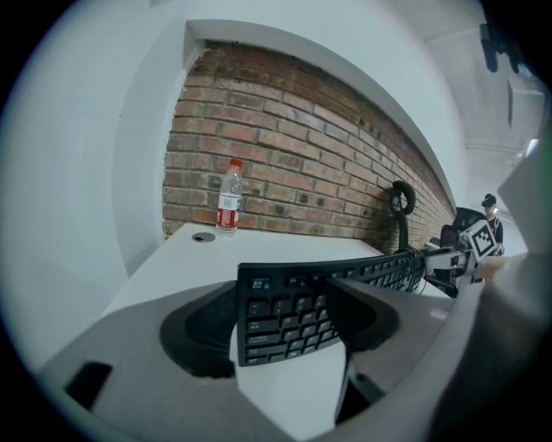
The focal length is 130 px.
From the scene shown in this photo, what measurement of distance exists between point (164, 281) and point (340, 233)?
64.1 centimetres

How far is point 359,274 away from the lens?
0.340 ft

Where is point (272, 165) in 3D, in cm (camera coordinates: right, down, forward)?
(-1.1, -18.8, 42.3)

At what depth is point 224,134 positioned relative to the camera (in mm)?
357

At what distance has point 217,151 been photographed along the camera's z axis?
36.9cm

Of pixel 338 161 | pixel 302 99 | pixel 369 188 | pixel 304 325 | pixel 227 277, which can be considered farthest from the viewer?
pixel 369 188

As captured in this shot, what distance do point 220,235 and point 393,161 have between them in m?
0.928

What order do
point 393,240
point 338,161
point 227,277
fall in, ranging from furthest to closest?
point 393,240 → point 338,161 → point 227,277

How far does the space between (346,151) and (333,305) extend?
0.582 m

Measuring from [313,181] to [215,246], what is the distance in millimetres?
402

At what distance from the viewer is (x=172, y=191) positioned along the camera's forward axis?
368mm

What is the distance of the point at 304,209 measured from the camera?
499 millimetres

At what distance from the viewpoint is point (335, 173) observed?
0.485 m

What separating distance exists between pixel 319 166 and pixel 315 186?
0.079 m

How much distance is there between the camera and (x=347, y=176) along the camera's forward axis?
50.2cm

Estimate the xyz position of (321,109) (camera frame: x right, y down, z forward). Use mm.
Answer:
(172, -429, 394)

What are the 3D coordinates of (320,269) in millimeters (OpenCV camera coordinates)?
(34, 37, 94)

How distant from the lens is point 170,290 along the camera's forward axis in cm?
16.3

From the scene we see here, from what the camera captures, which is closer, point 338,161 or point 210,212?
point 210,212

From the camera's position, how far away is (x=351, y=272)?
10.1cm

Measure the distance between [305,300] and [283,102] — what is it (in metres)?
0.546

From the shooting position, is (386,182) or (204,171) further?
(386,182)

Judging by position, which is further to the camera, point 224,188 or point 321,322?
point 224,188
